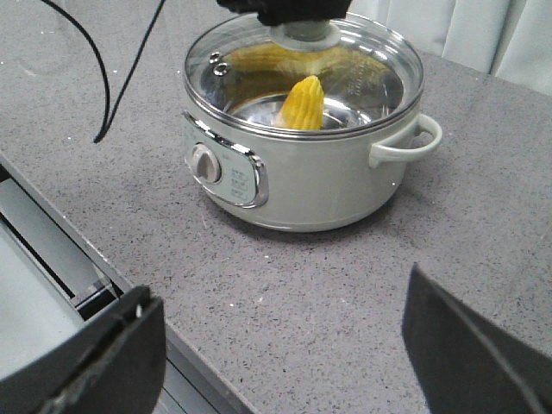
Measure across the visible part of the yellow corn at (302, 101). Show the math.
Real size ≈ 4.3 cm
Edge pixels: (284, 100), (322, 103)
Apparent size = √((322 - 284)² + (103 - 100)²) = 38 px
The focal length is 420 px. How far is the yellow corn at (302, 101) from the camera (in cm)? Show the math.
Distance from the camera = focal length · real size / apparent size = 420 · 4.3 / 38 = 47.5 cm
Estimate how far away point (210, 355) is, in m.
0.352
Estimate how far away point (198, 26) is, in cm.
82.4
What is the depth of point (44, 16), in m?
0.843
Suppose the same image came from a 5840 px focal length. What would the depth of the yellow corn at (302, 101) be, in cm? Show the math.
Distance from the camera = focal length · real size / apparent size = 5840 · 4.3 / 38 = 660.8 cm
